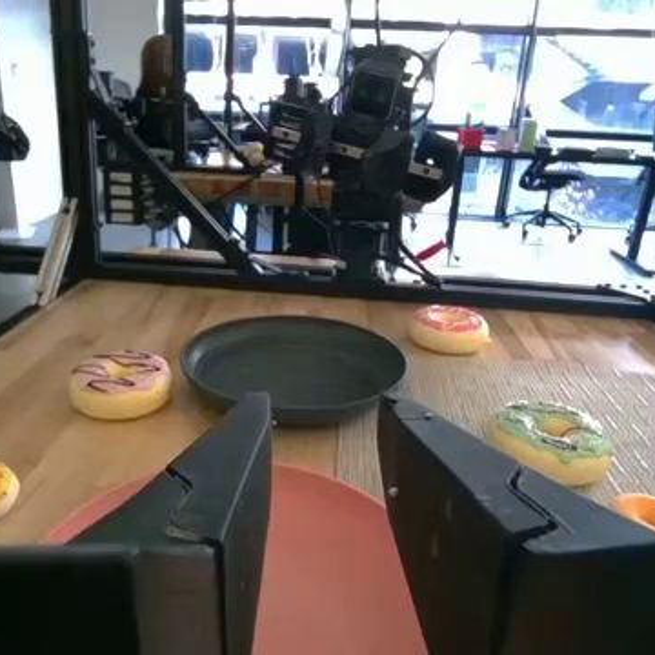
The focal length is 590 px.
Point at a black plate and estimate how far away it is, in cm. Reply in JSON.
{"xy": [324, 364], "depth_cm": 55.1}
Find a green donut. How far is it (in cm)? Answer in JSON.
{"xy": [583, 443], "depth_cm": 39.3}
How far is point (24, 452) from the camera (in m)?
0.410
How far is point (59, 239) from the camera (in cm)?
72.4
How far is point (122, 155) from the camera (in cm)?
78.6
